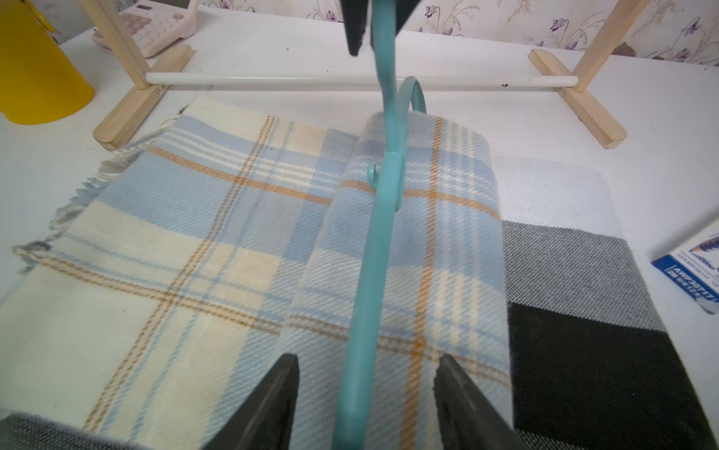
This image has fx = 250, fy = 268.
Prompt: For the scarf at (428, 241) and point (190, 185), whose distance to the camera is larger?
Response: point (190, 185)

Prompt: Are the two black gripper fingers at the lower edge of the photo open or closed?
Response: They are open.

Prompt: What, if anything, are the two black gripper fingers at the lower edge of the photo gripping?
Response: Nothing visible

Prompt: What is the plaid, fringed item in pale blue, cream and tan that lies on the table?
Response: It is a woven cloth resembling a scarf.

